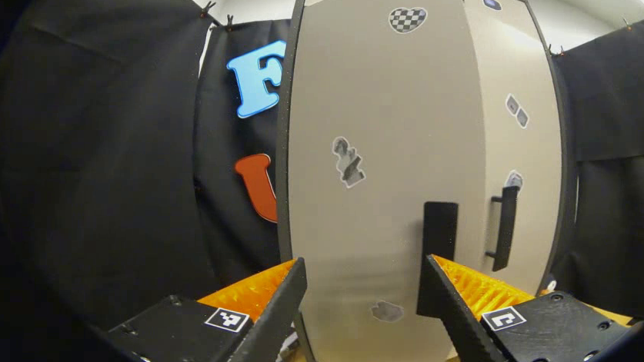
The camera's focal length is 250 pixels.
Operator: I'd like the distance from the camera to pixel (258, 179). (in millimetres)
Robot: 958
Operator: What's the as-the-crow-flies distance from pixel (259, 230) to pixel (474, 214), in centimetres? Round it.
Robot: 91
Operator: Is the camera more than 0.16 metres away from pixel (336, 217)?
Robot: yep
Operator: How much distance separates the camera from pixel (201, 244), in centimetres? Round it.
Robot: 86
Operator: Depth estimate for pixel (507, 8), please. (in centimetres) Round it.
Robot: 27
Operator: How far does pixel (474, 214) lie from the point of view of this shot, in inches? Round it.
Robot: 8
